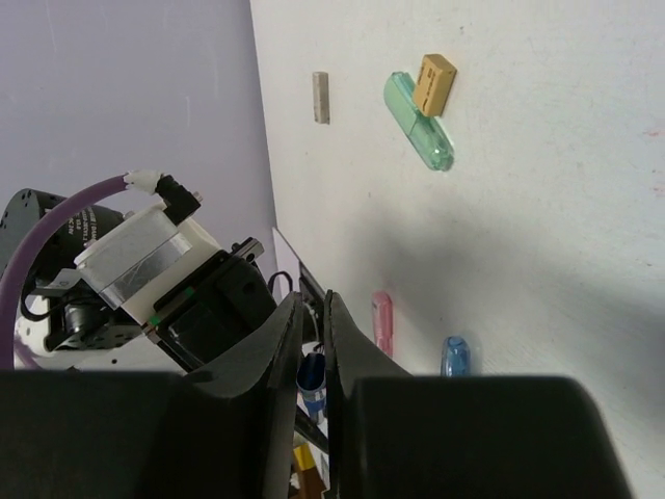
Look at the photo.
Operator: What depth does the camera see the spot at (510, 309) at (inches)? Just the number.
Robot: 9.8
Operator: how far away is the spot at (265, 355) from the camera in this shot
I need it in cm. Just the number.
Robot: 8.8
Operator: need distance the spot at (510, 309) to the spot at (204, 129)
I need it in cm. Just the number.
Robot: 69.5
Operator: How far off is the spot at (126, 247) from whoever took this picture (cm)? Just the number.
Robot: 17.2
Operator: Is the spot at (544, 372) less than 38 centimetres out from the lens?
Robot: yes
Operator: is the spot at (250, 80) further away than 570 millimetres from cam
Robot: yes
